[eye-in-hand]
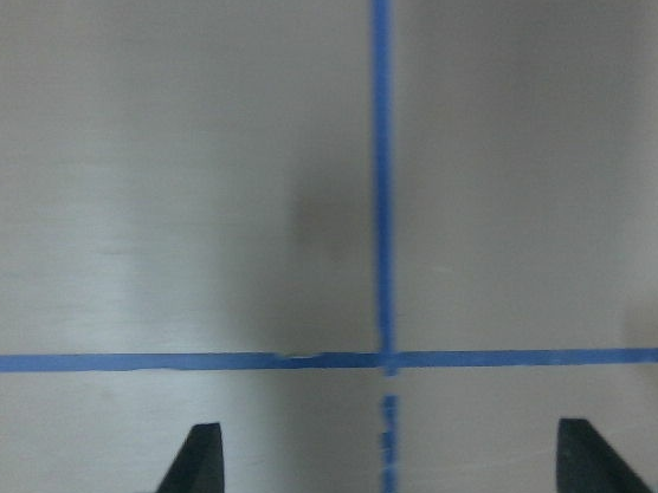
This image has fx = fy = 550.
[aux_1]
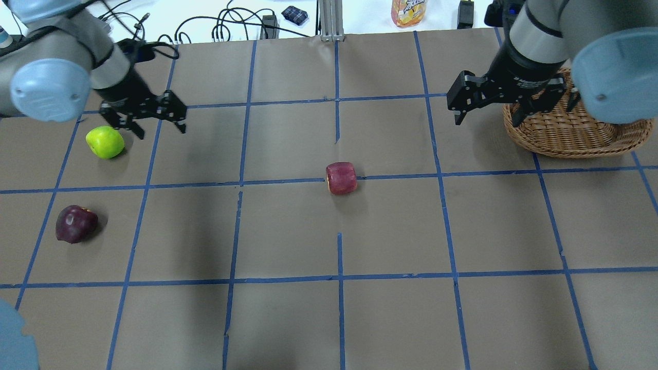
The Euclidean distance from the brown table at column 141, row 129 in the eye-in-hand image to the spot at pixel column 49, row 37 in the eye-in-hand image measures 6.1 cm.
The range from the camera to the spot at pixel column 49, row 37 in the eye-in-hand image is 27.3 cm.
